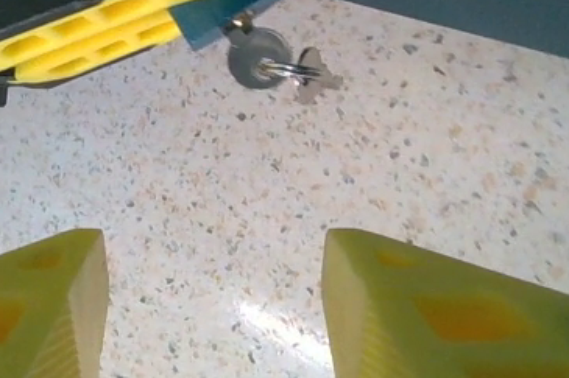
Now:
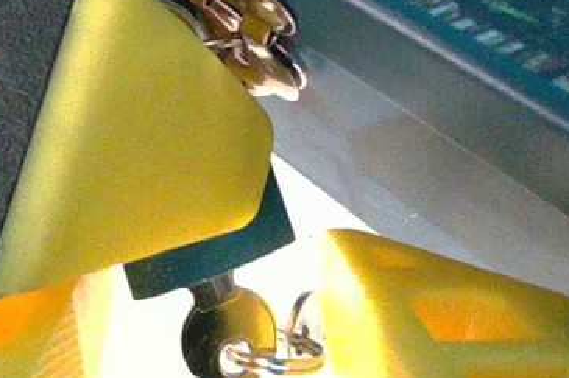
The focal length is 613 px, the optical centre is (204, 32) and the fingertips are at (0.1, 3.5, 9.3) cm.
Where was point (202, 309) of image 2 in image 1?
[236, 45]
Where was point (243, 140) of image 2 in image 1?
out of view
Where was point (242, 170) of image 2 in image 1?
out of view
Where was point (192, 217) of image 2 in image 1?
out of view
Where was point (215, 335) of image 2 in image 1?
[249, 59]
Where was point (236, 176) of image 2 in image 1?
out of view
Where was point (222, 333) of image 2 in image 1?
[253, 57]
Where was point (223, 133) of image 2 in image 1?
out of view
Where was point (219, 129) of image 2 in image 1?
out of view
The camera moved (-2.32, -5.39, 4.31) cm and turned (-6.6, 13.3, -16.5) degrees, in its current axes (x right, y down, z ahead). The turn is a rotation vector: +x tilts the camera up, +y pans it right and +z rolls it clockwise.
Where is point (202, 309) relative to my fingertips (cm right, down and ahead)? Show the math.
Match in image 1: (236, 45)
Lens distortion: small
Without the rotation = (236, 45) rotated by (6.6, -13.3, 16.5) degrees = (99, -37)
Parallax in y = -37 - 309 = -346 px
Pixels from centre = -37 - 32 = -69 px
Depth = (focal length * move down - pixels from centre * move ahead) / parallax = (613 * (-5.39) - (-69) * 4.31) / (-346) = (-3304.07 - (-297.39)) / (-346) = -3006.68 / (-346) = 8.7 cm
Right of the camera = (x - centre x) * depth / focal length = (202 - 204) * 8.7 / 613 = 0.0 cm
Down from the camera = (y - centre y) * depth / focal length = (309 - 32) * 8.7 / 613 = 3.9 cm
From the fingertips = (right, down, depth) - fingertips = (0.0, 3.9, 8.7) - (0.1, 3.5, 9.3) = (-0.1, 0.4, -0.6) cm
Between the fingers? yes
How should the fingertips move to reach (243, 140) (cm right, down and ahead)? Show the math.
Match in image 1: out of view, so can't triangulate
Depth ≈ 7.9 cm
Right of the camera = (x - centre x) * depth / focal length = (243 - 204) * 7.9 / 613 = 0.5 cm
Down from the camera = (y - centre y) * depth / focal length = (140 - 32) * 7.9 / 613 = 1.4 cm
From the fingertips = (right, down, depth) - fingertips = (0.5, 1.4, 7.9) - (0.1, 3.5, 9.3) = (0.4, -2.1, -1.4) cm
Between the fingers? no
